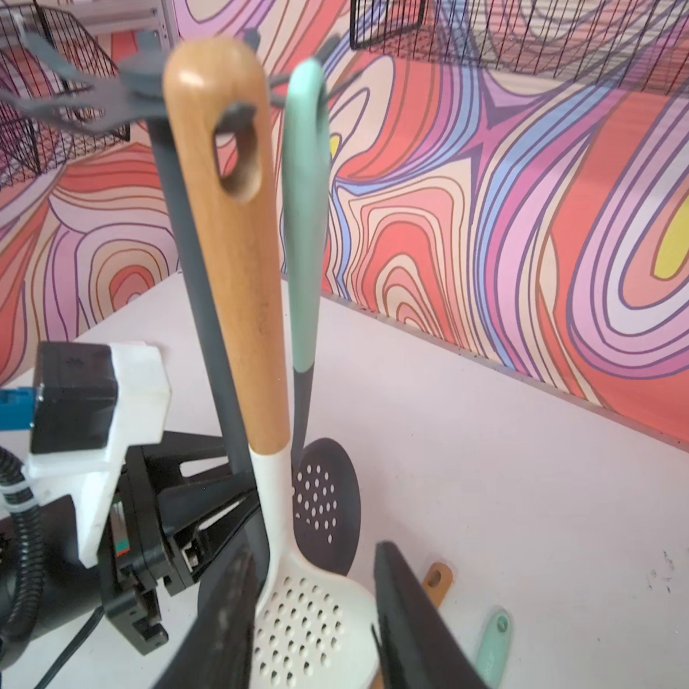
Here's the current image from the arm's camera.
How far away from the fingertips is the wooden handle at (215, 77)?
A) 10cm
B) 17cm
C) 6cm
Answer: A
How long is a straight line from the fingertips to the mint-green handle at (499, 630)?
A) 26cm
B) 38cm
Answer: B
